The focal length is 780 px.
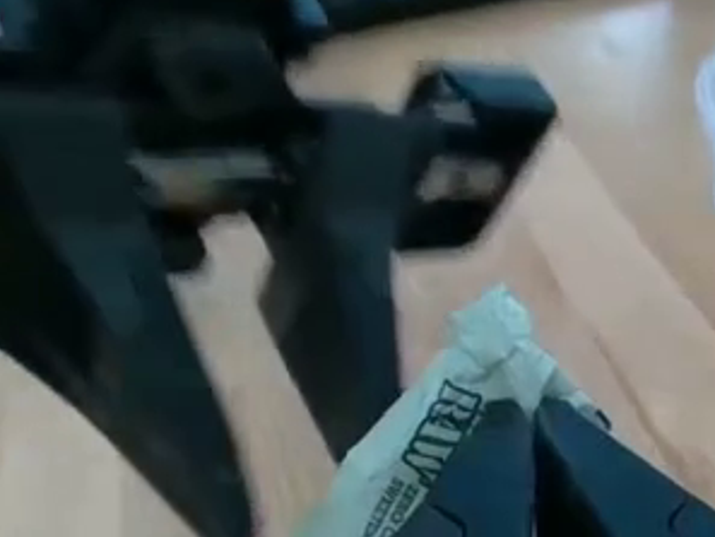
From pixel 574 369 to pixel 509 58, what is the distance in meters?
0.257

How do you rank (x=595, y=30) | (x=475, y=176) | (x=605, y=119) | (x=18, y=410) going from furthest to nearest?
(x=595, y=30)
(x=605, y=119)
(x=18, y=410)
(x=475, y=176)

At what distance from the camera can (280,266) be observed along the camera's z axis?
0.178 metres

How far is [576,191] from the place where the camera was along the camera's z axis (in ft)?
1.239

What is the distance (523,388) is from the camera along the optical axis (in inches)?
4.12

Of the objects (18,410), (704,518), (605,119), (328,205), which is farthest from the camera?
(605,119)

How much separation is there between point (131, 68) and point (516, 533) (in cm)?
12.7

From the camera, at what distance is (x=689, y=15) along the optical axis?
1.635 feet

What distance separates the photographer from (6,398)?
332 millimetres

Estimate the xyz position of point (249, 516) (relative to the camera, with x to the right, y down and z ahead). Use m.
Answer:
(-0.016, 0.038, 0.121)

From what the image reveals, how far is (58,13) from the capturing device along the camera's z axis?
0.159 m

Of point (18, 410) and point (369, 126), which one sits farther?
point (18, 410)

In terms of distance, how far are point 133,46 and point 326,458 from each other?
0.171 m

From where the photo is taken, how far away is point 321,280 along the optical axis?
0.156m

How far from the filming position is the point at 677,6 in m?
0.509

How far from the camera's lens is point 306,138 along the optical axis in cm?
17.3

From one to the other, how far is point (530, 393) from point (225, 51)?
102 mm

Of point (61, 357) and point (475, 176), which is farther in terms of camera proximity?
point (475, 176)

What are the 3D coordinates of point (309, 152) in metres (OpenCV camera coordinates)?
(-0.009, -0.024, 0.166)

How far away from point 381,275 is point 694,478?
0.163 meters

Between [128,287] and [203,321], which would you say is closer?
[128,287]

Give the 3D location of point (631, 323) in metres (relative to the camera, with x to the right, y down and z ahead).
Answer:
(0.112, 0.023, 0.307)

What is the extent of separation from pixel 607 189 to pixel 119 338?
0.300 m
